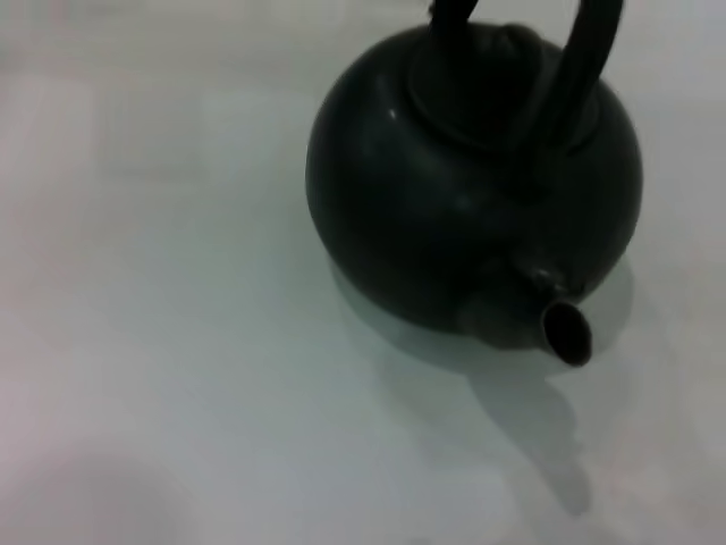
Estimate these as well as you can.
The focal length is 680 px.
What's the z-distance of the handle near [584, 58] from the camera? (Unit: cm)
18.0
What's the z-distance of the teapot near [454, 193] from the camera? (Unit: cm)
21.4
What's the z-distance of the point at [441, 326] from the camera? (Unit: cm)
24.9
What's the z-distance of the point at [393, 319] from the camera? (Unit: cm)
28.1
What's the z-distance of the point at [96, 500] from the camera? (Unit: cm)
22.5
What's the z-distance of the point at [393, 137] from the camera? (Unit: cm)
22.3
